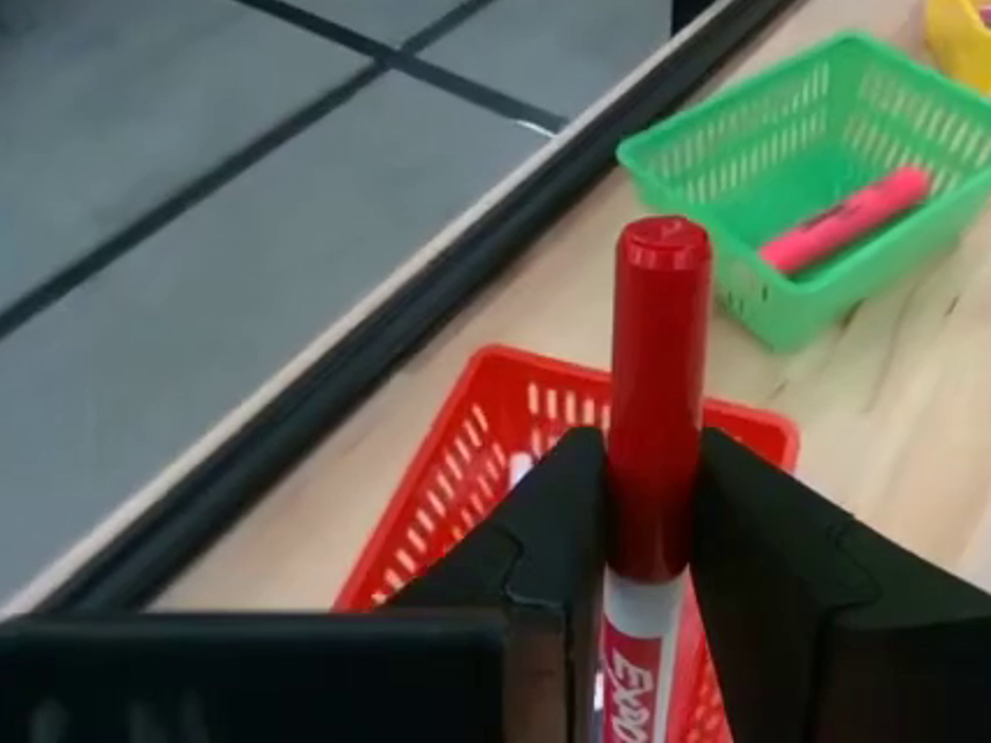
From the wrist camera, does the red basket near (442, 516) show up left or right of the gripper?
left
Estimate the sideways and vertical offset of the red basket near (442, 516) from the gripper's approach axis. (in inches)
left: 2.2 in, down: 3.4 in
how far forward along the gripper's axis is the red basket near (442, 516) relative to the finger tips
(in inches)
4.6 in
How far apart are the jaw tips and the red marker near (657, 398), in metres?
0.027 m
